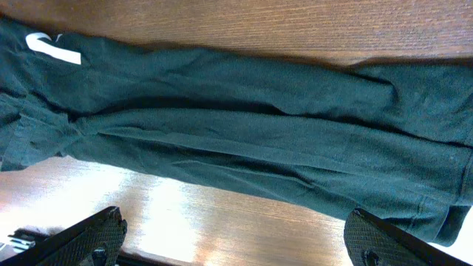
Along the gripper's pointing direction, how far is the fingertip plane from the dark grey-green cloth garment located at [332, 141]? Use centimetres. A rough figure will do. Format: JSON

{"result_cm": 15}

is the gripper right of the dark grey-green cloth garment
Format: JSON

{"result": false}

